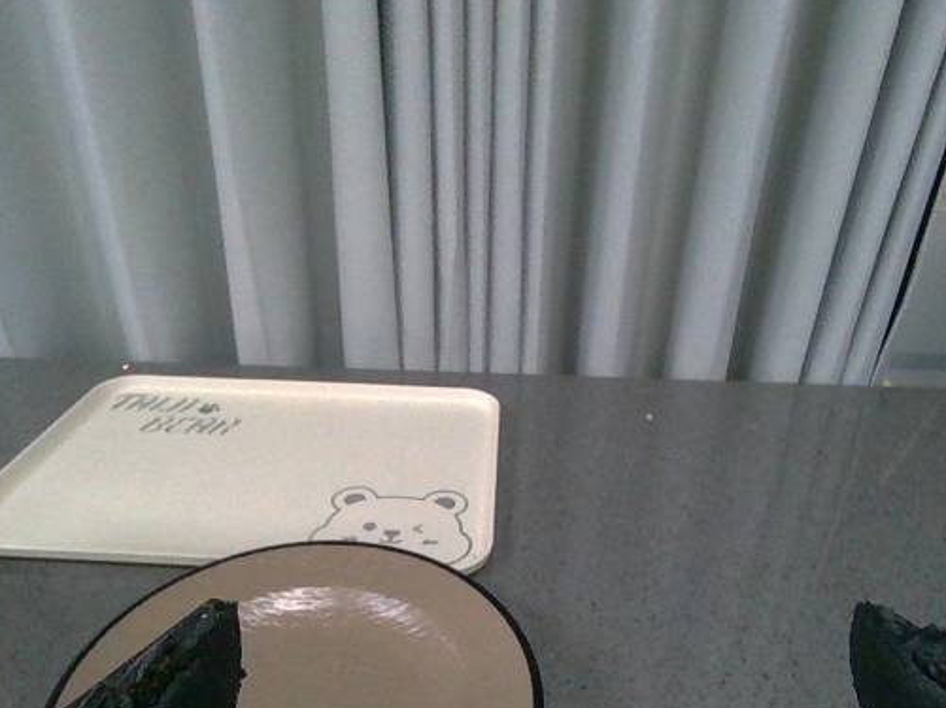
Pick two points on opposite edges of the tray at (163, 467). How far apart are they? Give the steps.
Physical size: about 37.2 cm
Edges: (11, 463), (496, 483)
Size in pixels = sqrt((496 - 11)^2 + (483 - 463)^2) = 485 px
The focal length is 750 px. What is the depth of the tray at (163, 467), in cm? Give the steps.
Depth = focal length * physical size / size in pixels = 750 * 37.2 / 485 = 57.5 cm
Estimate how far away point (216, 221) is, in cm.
71.6
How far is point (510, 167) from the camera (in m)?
0.64
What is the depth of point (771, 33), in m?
0.58
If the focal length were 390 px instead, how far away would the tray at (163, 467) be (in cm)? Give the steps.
Depth = focal length * physical size / size in pixels = 390 * 37.2 / 485 = 29.9 cm
